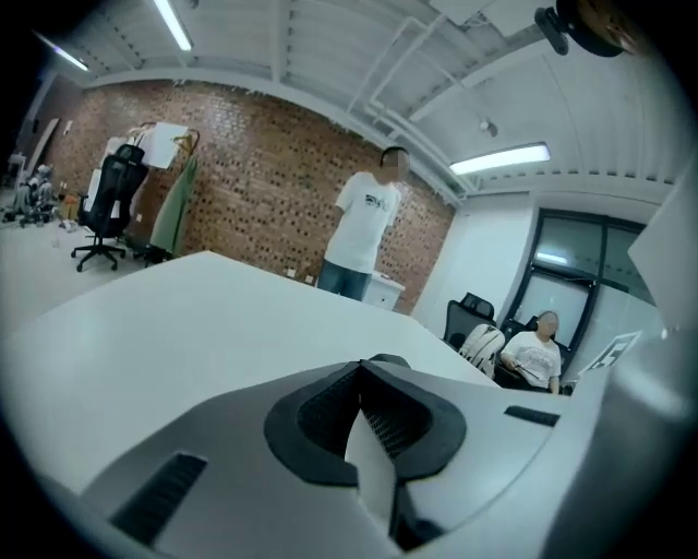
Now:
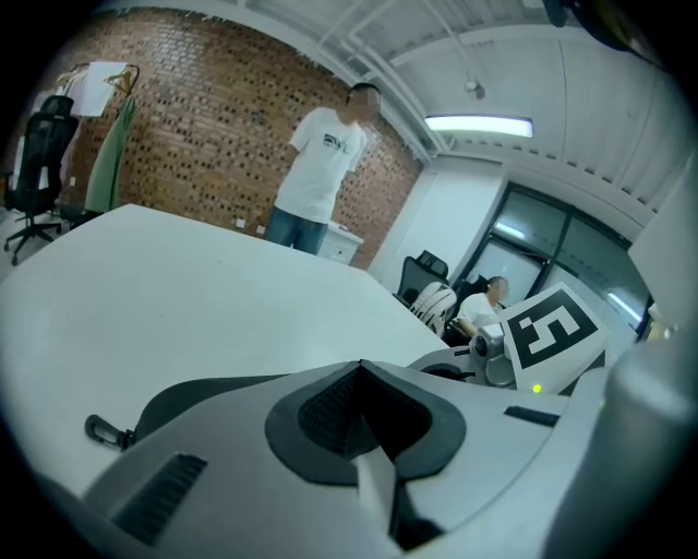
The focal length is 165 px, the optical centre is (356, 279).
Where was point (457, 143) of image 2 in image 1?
[483, 182]
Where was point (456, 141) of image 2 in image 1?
[482, 180]
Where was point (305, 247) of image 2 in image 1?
[351, 295]
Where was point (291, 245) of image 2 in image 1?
[338, 292]
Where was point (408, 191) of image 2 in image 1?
[444, 236]
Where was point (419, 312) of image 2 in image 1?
[467, 357]
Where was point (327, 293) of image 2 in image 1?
[383, 336]
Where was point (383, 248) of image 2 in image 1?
[424, 293]
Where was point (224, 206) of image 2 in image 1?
[277, 258]
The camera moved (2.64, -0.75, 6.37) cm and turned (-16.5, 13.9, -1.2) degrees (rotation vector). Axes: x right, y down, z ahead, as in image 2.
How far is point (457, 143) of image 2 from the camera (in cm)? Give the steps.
Match in image 1: (483, 182)
Lens distortion: too large to triangulate
Depth by eye ≈ 187.6 cm
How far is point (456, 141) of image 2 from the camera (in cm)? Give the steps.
Match in image 1: (482, 180)
Lens distortion: too large to triangulate
Depth by eye ≈ 186.5 cm
